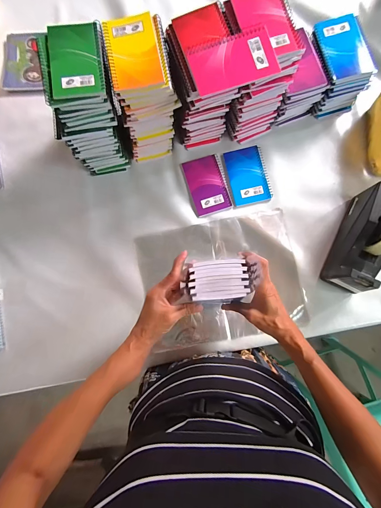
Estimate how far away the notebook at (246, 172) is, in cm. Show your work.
Endpoints: (239, 149), (254, 204)
Real size ≈ 13.1 cm
Size in the image = √((254 - 239)² + (204 - 149)²) = 57 px
Focal length ≈ 240 px
Depth = focal length · real size / size in the image = 240 · 13.1 / 57 = 55.2 cm
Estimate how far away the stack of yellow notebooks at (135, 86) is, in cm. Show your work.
Endpoints: (128, 16), (161, 157)
Real size ≈ 28.8 cm
Size in the image = √((161 - 128)² + (157 - 16)²) = 145 px
Depth = focal length · real size / size in the image = 240 · 28.8 / 145 = 47.7 cm
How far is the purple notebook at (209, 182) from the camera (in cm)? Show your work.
Endpoints: (198, 158), (214, 213)
Real size ≈ 13.2 cm
Size in the image = √((214 - 198)² + (213 - 158)²) = 57 px
Depth = focal length · real size / size in the image = 240 · 13.2 / 57 = 55.6 cm
